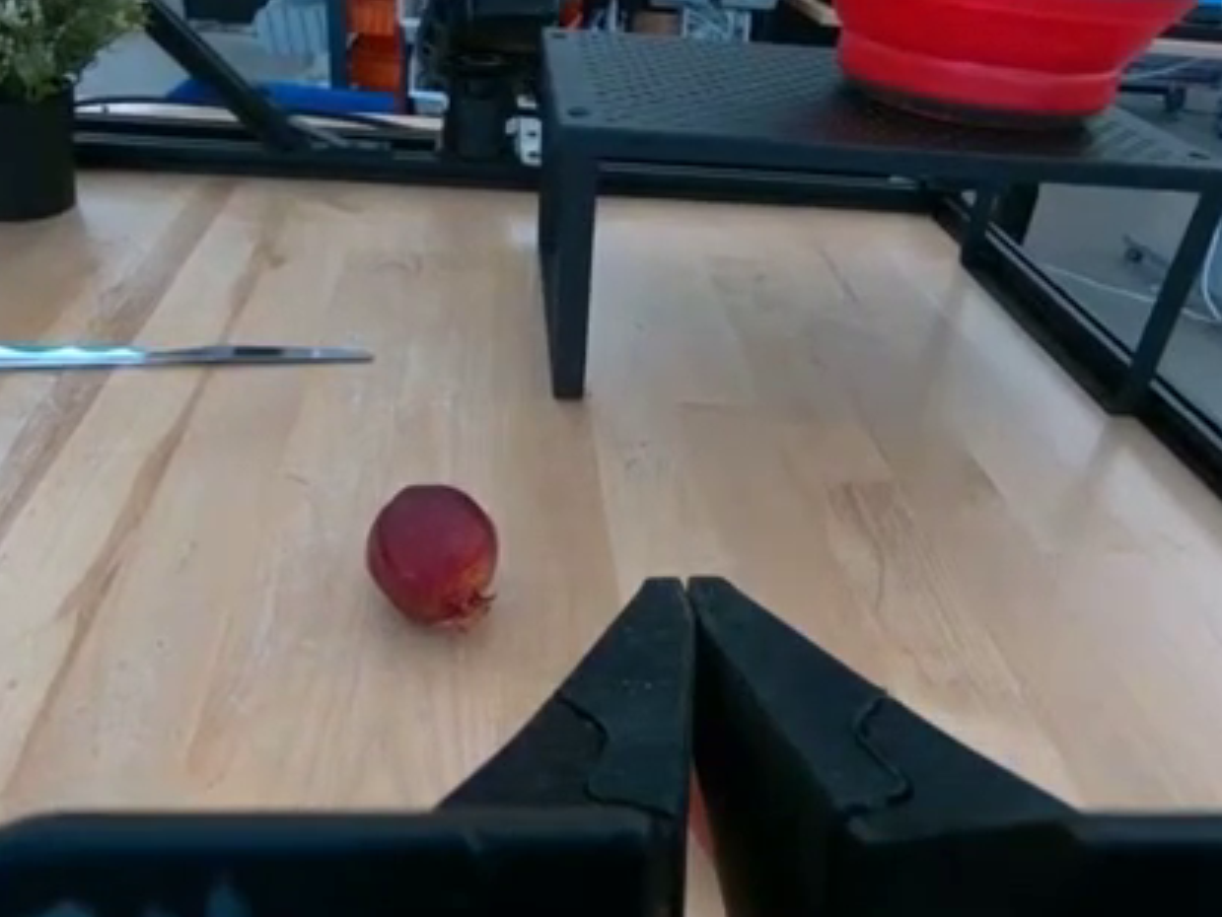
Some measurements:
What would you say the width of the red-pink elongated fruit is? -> Maybe 4.5 centimeters.
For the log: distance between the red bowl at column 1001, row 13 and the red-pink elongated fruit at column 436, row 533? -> That's roughly 33.0 centimeters.
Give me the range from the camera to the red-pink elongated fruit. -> 33.0 centimeters, roughly.
